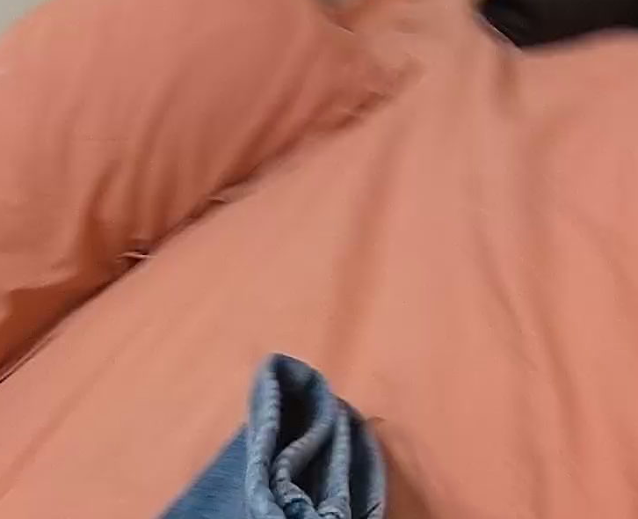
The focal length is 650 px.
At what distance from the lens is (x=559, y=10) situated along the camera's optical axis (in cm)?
52.1

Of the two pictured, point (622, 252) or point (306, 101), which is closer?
point (622, 252)

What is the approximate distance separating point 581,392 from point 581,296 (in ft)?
0.201

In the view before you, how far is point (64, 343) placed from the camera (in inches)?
23.88

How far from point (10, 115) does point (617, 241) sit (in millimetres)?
582

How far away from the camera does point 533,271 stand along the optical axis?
0.350 metres

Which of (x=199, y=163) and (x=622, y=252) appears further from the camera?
(x=199, y=163)

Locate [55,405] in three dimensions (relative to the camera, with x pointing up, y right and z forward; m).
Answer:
(-0.118, -0.227, 0.522)

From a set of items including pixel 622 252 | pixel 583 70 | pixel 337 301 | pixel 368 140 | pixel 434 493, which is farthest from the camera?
pixel 368 140

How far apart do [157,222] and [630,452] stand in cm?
51.4

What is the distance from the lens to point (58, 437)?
0.480 m

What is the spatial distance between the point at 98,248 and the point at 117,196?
0.056 m

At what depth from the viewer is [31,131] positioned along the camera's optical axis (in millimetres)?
623

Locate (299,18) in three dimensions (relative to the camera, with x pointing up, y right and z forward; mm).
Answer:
(257, -20, 661)

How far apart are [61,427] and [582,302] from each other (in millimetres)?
402

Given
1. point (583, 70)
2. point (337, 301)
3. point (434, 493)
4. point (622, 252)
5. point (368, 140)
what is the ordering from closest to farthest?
point (434, 493), point (622, 252), point (337, 301), point (583, 70), point (368, 140)

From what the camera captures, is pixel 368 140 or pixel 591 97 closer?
pixel 591 97

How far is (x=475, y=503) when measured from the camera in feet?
0.855

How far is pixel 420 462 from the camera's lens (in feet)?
0.958

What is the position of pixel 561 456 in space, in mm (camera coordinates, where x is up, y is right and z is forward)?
(-81, 105, 258)

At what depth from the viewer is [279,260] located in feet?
1.636

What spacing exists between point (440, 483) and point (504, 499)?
3.2 centimetres

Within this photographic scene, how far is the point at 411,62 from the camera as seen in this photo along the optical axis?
0.667 m
